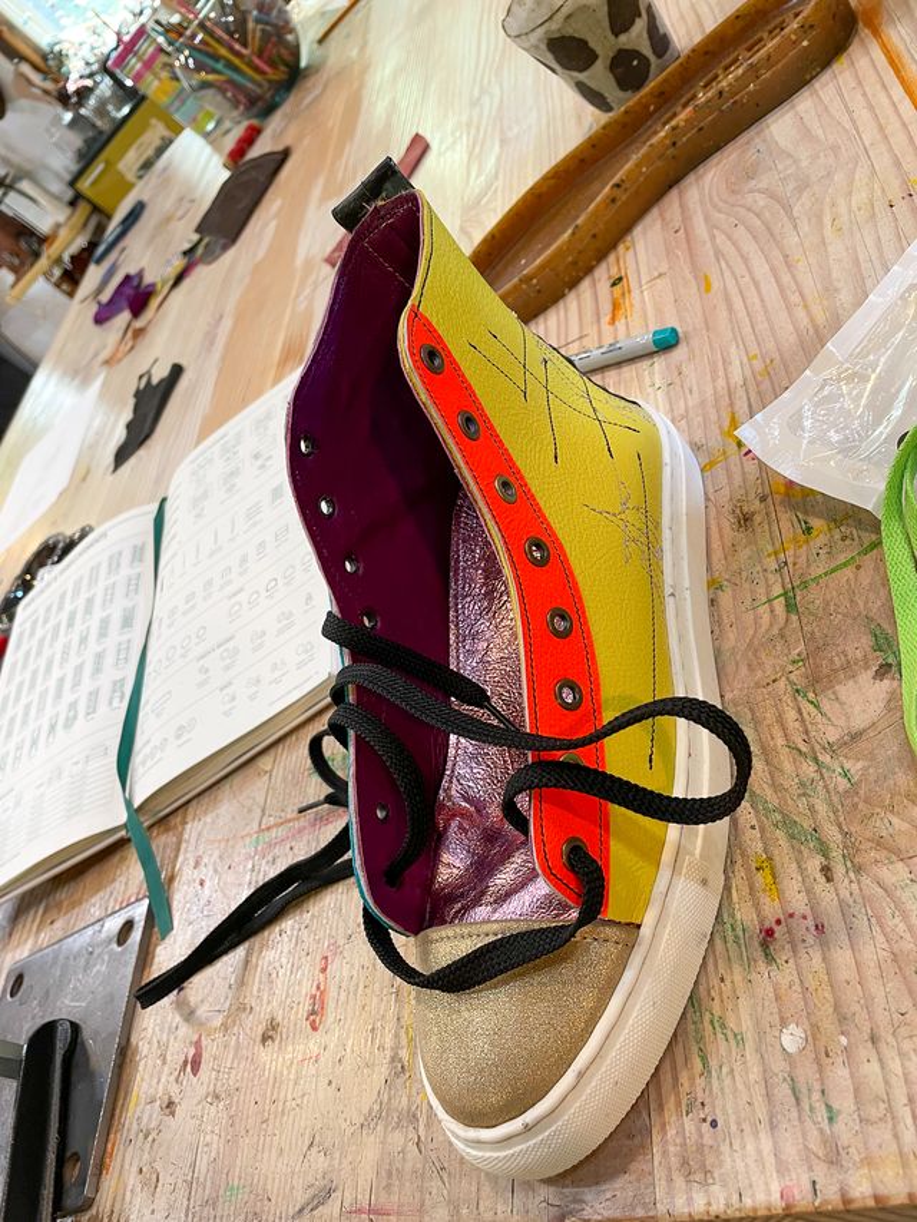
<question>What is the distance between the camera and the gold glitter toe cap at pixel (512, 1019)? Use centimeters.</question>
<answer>32.8 cm</answer>
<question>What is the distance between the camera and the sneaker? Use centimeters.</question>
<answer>39.0 cm</answer>
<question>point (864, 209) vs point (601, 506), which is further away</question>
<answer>point (864, 209)</answer>
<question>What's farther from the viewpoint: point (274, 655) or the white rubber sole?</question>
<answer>point (274, 655)</answer>
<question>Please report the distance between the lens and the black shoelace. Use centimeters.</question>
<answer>33.3 cm</answer>
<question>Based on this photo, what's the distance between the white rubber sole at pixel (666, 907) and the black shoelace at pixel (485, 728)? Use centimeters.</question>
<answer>7.5 cm</answer>
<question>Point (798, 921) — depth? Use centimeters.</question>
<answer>33.7 cm</answer>
